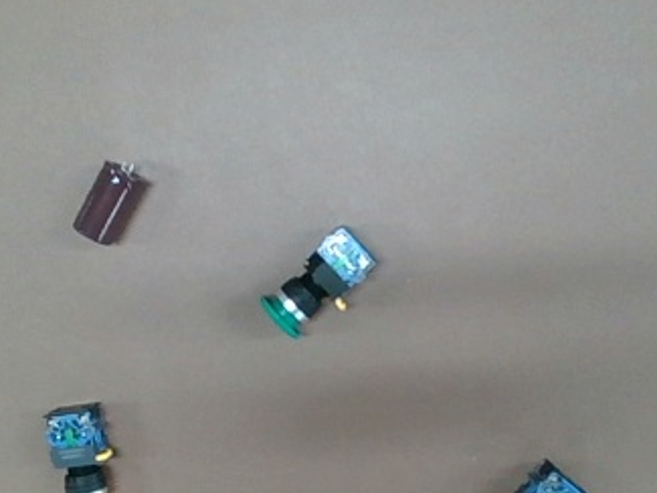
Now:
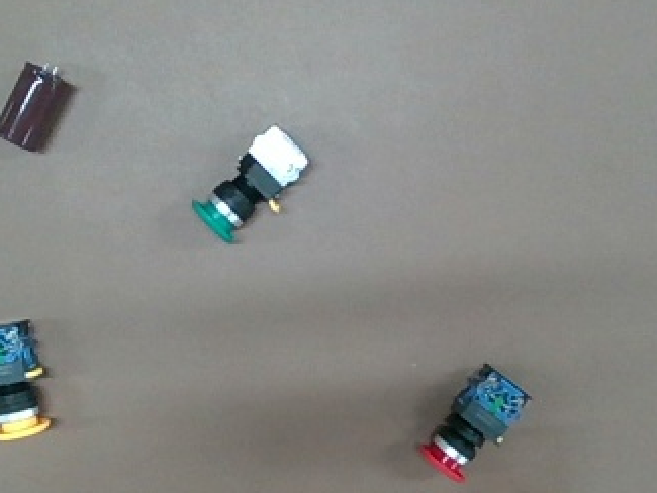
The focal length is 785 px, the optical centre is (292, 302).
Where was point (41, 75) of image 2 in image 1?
[118, 175]
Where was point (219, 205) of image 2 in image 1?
[286, 301]
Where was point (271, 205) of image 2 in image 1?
[337, 302]
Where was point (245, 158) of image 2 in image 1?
[313, 258]
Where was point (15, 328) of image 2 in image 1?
[87, 412]
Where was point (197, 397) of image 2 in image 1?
[259, 482]
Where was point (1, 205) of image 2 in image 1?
[76, 293]
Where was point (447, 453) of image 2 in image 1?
out of view
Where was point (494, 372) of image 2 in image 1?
[555, 471]
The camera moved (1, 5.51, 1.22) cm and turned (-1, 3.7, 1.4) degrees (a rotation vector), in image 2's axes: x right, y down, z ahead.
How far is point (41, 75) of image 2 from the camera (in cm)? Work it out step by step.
In image 1: (118, 175)
Lens distortion: small
Corrected for the turn = (118, 175) rotated by (1, -3.7, -1.4) degrees = (60, 164)
Shift in y = 164 - 75 = 89 px
Pixels from centre = 164 - 302 = -138 px
Depth = (focal length * move down - pixels from centre * move ahead) / shift = (785 * 5.51 - (-138) * 1.22) / 89 = (4325.35 - (-168.36)) / 89 = 4493.71 / 89 = 50.5 cm
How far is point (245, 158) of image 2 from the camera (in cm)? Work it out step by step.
In image 1: (313, 258)
Lens distortion: small
Corrected for the turn = (313, 258) rotated by (1, -3.7, -1.4) degrees = (261, 244)
Shift in y = 244 - 158 = 86 px
Pixels from centre = 244 - 302 = -58 px
Depth = (focal length * move down - pixels from centre * move ahead) / shift = (785 * 5.51 - (-58) * 1.22) / 86 = (4325.35 - (-70.76)) / 86 = 4396.11 / 86 = 51.1 cm
